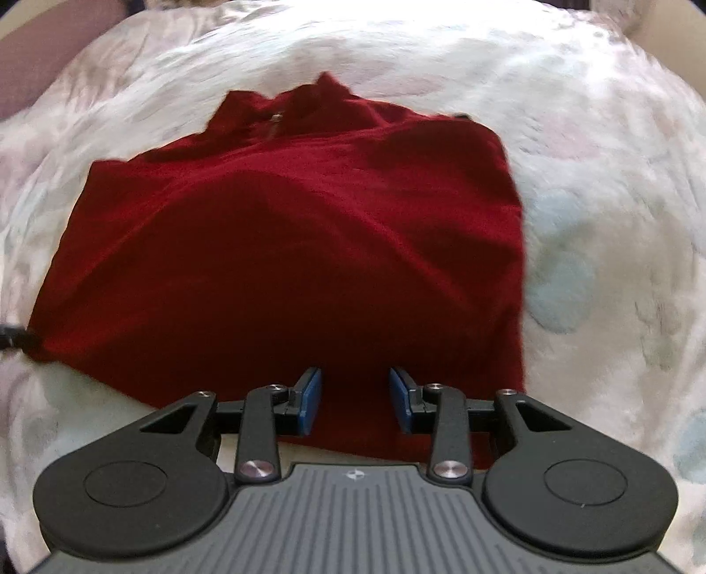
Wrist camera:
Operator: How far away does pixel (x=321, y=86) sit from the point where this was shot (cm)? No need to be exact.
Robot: about 28 centimeters
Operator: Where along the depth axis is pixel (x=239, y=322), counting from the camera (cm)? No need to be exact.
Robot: about 16 centimeters
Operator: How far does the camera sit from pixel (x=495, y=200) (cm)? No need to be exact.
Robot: about 19 centimeters
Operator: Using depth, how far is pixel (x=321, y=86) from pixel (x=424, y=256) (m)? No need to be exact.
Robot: about 0.23 meters
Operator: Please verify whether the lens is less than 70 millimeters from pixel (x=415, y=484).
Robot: yes
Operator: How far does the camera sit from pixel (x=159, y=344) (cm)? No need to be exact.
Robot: about 16 centimeters
